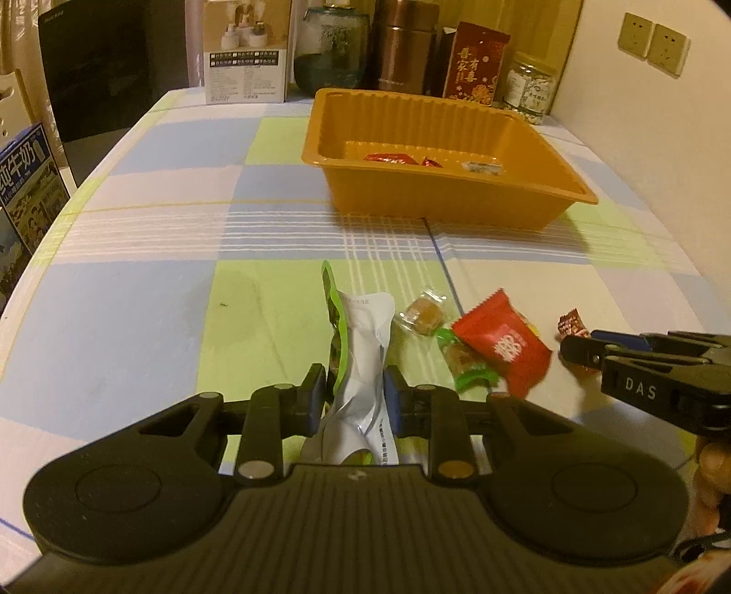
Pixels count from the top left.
From the viewpoint of this photo, point (x=393, y=60) is 47.3 cm away.
Judging by eye, point (x=132, y=217) is 26.6 cm from the camera.
In this image, the depth of point (x=573, y=51) is roughly 51.6 cm.
